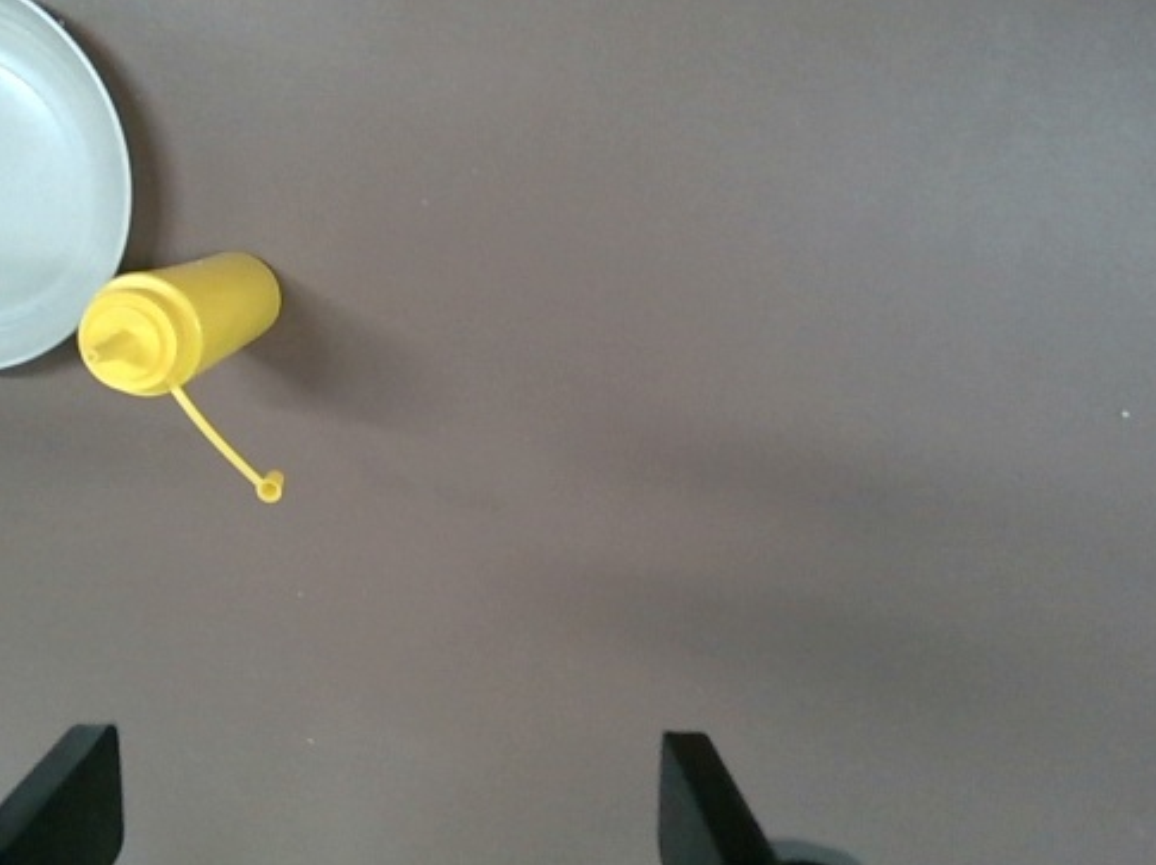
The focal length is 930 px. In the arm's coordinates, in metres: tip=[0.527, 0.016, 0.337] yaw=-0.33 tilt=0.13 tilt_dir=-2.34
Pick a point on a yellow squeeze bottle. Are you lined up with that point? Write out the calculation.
Yellow squeeze bottle: pixel (158, 327)
Spot straight below the gripper: (466, 381)
Error right in the picture ≈ -0.110 m
Error up in the picture ≈ 0.050 m
Picture right, in the arm's axes = (cos(yaw), sin(yaw)) = (cos(-0.33), sin(-0.33)) = (0.946, -0.324)
Picture up, in the arm's axes = (-sin(yaw), cos(yaw)) = (0.324, 0.946)
Move = error right * picture right + error up * picture up = -0.110 * (0.946, -0.324) + 0.050 * (0.324, 0.946) = (-0.088, 0.083) m
Goal = tip + move = (0.527, 0.016) + (-0.088, 0.083) = (0.439, 0.099) m
Distance to move = sqrt((-0.088)^2 + 0.083^2) = 0.121 m
Lined up (within 0.02 m)? 0.121 >= 0.02, so no
